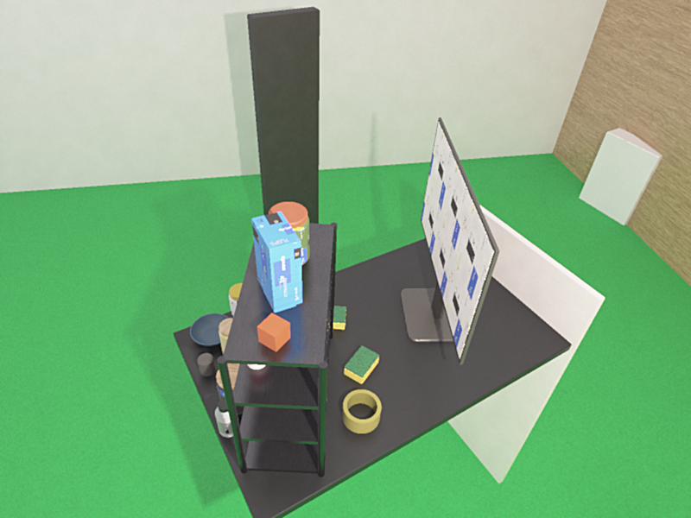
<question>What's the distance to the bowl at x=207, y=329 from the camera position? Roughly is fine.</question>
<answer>1.4 m</answer>
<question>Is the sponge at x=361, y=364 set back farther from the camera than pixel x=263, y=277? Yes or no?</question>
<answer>Yes</answer>
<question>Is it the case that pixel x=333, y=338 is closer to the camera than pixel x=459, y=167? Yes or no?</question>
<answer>No</answer>
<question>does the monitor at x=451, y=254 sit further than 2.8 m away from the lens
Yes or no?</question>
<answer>No</answer>
